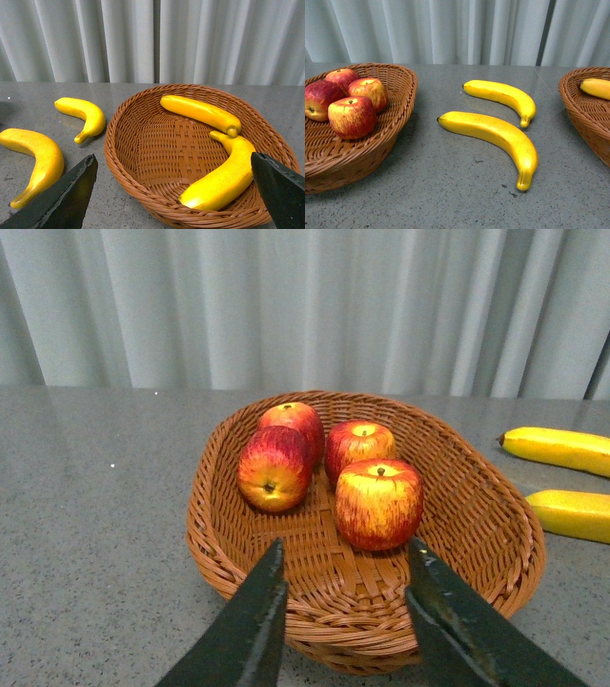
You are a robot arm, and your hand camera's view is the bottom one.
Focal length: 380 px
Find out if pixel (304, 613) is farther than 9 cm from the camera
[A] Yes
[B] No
[A] Yes
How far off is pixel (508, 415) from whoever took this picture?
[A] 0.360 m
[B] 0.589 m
[B] 0.589 m
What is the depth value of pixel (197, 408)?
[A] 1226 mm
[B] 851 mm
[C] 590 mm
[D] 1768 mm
[C] 590 mm
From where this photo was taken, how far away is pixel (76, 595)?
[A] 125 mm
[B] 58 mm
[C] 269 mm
[C] 269 mm
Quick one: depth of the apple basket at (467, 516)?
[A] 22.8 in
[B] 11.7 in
[B] 11.7 in
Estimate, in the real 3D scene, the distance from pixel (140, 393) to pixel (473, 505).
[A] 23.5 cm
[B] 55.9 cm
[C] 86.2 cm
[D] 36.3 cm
[B] 55.9 cm
